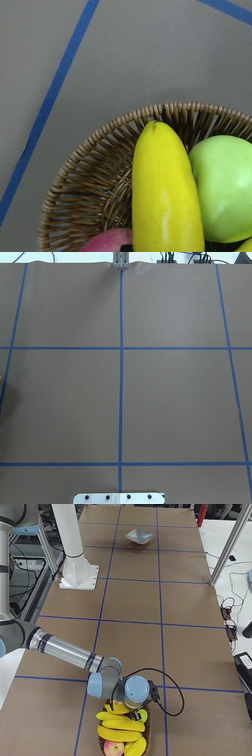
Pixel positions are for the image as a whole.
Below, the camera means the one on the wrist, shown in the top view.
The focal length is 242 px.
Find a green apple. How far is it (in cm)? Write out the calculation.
Position in the image: (234, 185)
Edges: (227, 135), (247, 237)
Apparent size = sqrt((247 - 227)^2 + (237 - 135)^2) = 104 px
Actual size ≈ 6.5 cm
Depth = focal length * actual size / apparent size = 242 * 6.5 / 104 = 15.1 cm
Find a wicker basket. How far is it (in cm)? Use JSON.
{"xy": [82, 178], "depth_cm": 20.3}
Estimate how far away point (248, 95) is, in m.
0.219
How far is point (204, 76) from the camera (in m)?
0.220
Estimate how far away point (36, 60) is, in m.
0.230
